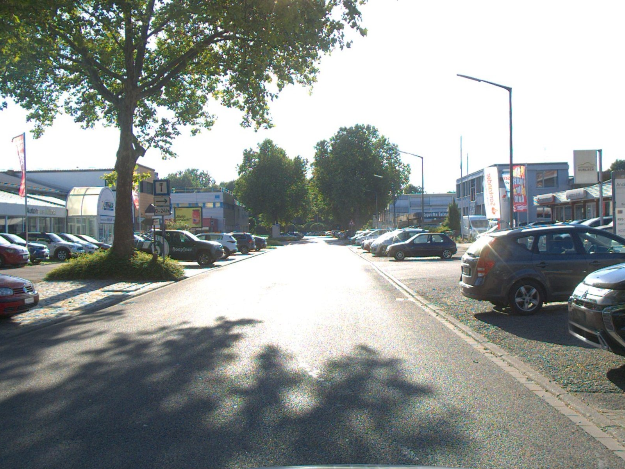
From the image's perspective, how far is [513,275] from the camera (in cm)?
1124

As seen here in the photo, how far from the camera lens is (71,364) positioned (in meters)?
8.11

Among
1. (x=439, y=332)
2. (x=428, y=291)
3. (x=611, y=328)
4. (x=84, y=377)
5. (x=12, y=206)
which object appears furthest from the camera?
(x=12, y=206)

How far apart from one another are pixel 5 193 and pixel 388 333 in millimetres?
47935

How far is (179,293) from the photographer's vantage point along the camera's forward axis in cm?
1872

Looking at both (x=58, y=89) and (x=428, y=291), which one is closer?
(x=428, y=291)

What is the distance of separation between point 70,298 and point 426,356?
12244 millimetres

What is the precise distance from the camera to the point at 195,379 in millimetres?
6738

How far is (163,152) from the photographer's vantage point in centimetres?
2481

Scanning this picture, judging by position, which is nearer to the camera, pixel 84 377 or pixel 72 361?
pixel 84 377

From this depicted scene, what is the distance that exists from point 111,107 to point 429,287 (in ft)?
50.4

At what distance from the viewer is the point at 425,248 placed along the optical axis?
3282 centimetres

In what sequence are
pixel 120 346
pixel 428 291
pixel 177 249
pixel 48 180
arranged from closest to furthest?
pixel 120 346 < pixel 428 291 < pixel 177 249 < pixel 48 180

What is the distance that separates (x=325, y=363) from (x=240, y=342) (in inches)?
75.4

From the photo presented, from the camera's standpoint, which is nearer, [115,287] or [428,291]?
[428,291]

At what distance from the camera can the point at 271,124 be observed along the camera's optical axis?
1026 inches

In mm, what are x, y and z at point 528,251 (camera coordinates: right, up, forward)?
(3928, -287, 11345)

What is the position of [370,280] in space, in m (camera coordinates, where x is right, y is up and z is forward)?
(2.00, -1.50, 21.61)

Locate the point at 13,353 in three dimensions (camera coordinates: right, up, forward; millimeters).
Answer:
(-4287, -1629, 9228)

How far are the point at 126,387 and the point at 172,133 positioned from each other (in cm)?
2015

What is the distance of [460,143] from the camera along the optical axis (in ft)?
208

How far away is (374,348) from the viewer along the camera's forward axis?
29.1 ft

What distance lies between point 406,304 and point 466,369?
24.1 ft
